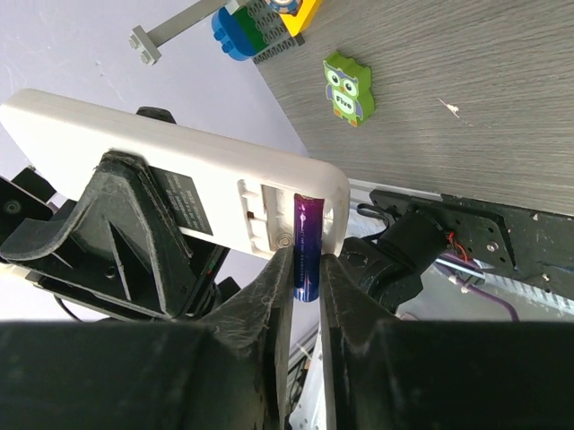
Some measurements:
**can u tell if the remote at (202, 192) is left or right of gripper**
Left

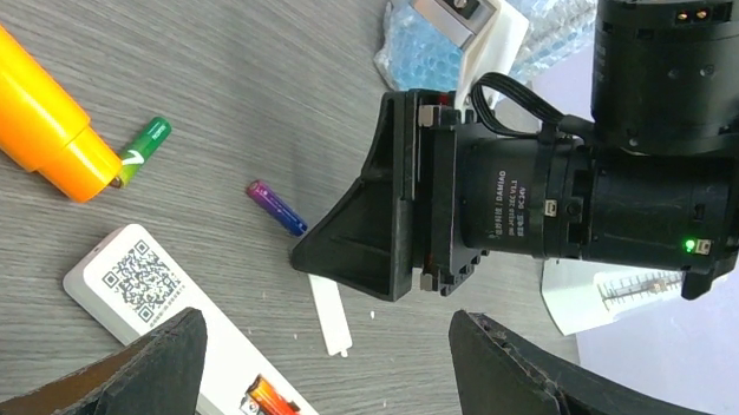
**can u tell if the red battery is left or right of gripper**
Left

